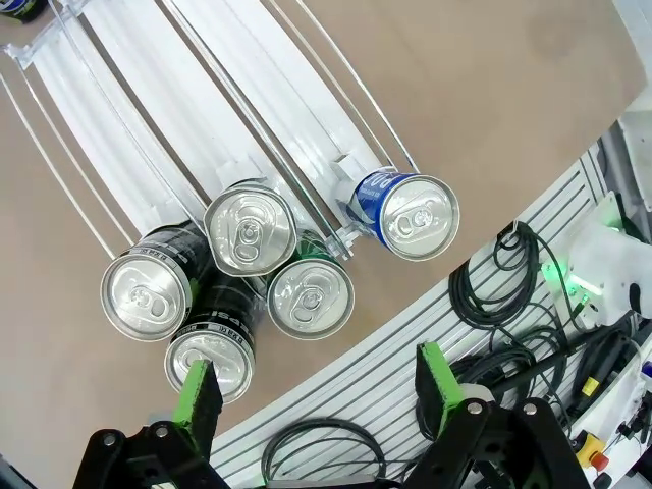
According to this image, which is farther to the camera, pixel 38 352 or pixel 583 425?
pixel 583 425

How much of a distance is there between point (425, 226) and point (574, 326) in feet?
1.96

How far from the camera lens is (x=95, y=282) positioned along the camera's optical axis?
1.056 ft

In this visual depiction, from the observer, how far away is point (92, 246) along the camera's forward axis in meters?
0.31

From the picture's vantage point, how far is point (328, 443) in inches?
22.49

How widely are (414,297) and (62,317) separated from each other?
381mm

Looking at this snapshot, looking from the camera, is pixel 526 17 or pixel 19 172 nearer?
pixel 19 172

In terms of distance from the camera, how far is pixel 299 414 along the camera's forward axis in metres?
0.56

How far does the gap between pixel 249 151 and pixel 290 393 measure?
1.277 ft

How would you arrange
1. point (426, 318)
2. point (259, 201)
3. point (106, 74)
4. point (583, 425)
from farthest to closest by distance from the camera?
point (583, 425), point (426, 318), point (106, 74), point (259, 201)

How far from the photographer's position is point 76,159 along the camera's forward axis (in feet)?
0.96

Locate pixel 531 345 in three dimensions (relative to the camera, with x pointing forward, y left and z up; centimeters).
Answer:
(59.3, -38.1, -18.0)

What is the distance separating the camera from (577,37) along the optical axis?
34.5 centimetres

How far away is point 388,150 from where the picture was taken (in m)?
0.34

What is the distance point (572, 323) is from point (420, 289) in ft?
1.47

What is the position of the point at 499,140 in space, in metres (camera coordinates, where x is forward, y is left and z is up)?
(0.356, -0.188, 0.117)

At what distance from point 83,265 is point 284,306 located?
9.64 inches

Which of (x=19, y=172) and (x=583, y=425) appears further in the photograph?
(x=583, y=425)

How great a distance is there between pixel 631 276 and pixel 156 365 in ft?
2.19

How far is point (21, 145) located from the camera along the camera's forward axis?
27.7cm

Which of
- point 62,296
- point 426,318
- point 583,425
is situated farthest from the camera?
point 583,425

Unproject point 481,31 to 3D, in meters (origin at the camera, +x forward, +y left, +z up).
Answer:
(0.327, -0.170, 0.236)

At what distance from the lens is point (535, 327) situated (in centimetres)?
59.3
